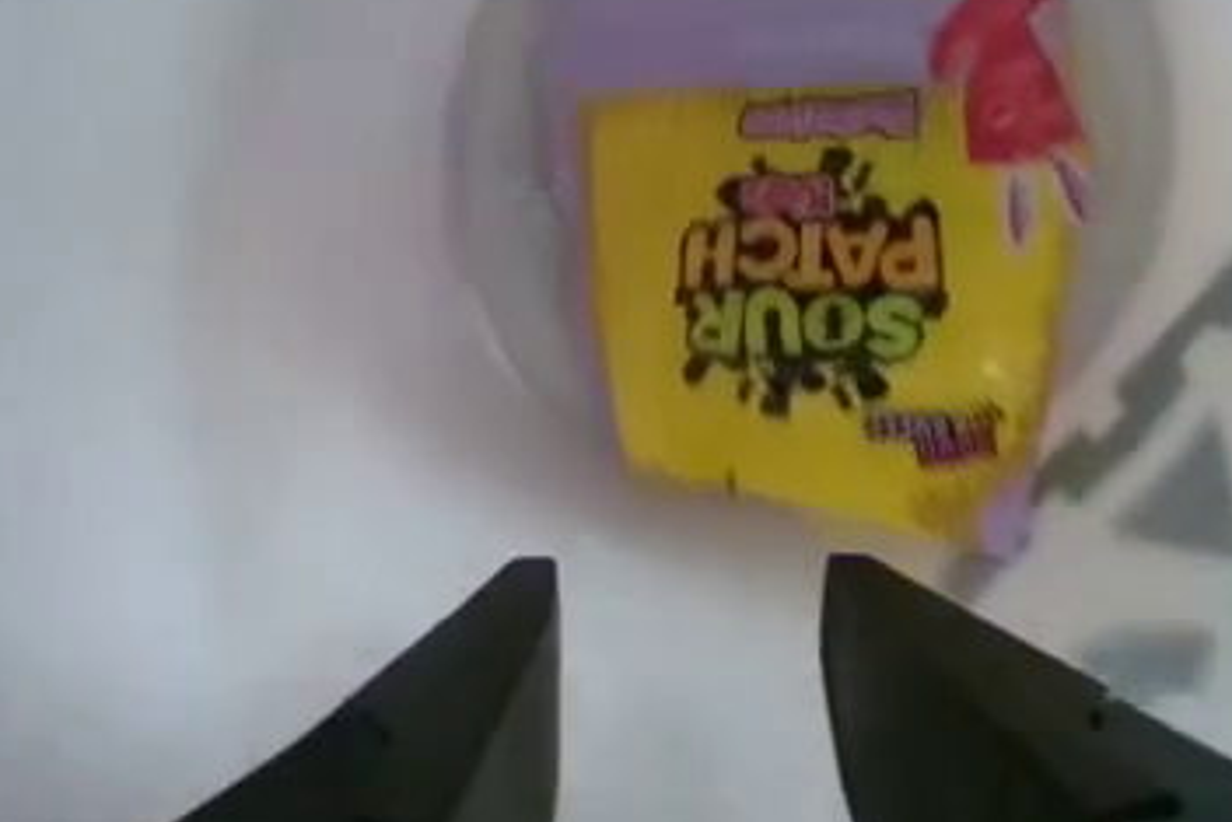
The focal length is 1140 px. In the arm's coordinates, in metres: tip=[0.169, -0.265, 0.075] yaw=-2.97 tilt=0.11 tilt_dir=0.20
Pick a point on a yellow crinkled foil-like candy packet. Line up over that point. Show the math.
Yellow crinkled foil-like candy packet: pixel (824, 306)
Spot straight below the gripper: (718, 391)
Offset right in the image ≈ 0.014 m
Offset up in the image ≈ 0.013 m
Image right, in the arm's axes = (cos(yaw), sin(yaw)) = (cos(-2.97), sin(-2.97)) = (-0.985, -0.171)
Image up, in the arm's axes = (-sin(yaw), cos(yaw)) = (0.171, -0.985)
Move = offset right * image right + offset up * image up = 0.014 * (-0.985, -0.171) + 0.013 * (0.171, -0.985) = (-0.012, -0.015) m
New position = tip + move = (0.169, -0.265) + (-0.012, -0.015) = (0.157, -0.280) m
Distance to move = sqrt((-0.012)^2 + (-0.015)^2) = 0.019 m
Already lined up (within 0.02 m)? 0.019 < 0.02, so yes
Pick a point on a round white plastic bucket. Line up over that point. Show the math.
Round white plastic bucket: pixel (92, 306)
Spot straight below the gripper: (718, 391)
Offset right in the image ≈ -0.106 m
Offset up in the image ≈ 0.004 m
Image right, in the arm's axes = (cos(yaw), sin(yaw)) = (cos(-2.97), sin(-2.97)) = (-0.985, -0.171)
Image up, in the arm's axes = (-sin(yaw), cos(yaw)) = (0.171, -0.985)
Move = offset right * image right + offset up * image up = -0.106 * (-0.985, -0.171) + 0.004 * (0.171, -0.985) = (0.105, 0.014) m
New position = tip + move = (0.169, -0.265) + (0.105, 0.014) = (0.274, -0.251) m
Distance to move = sqrt(0.105^2 + 0.014^2) = 0.106 m
Already lined up (within 0.02 m)? 0.106 >= 0.02, so no
